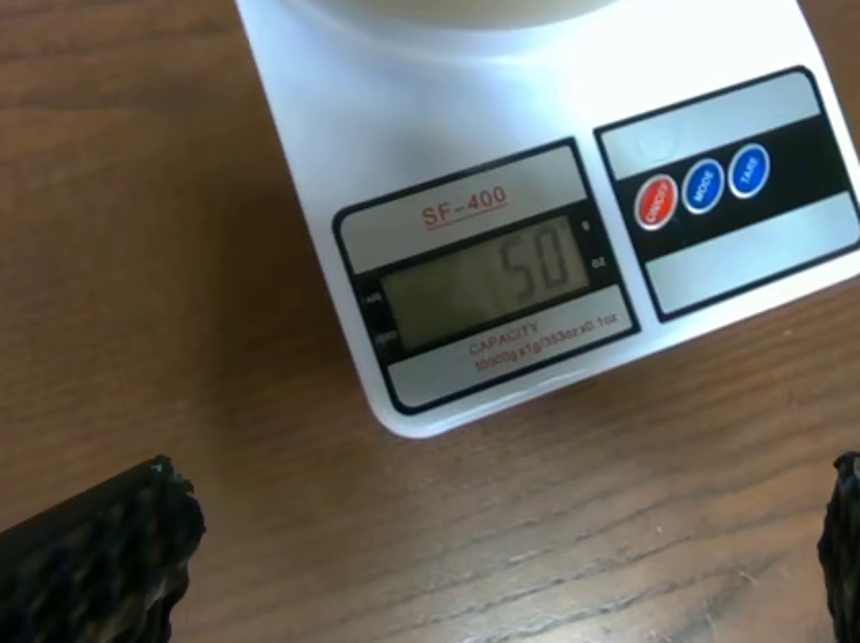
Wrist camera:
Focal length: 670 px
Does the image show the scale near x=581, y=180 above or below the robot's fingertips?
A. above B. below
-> A
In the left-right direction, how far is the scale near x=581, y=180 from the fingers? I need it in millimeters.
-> right by 18 mm
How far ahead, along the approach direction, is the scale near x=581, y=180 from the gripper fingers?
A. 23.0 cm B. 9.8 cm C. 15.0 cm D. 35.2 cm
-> B
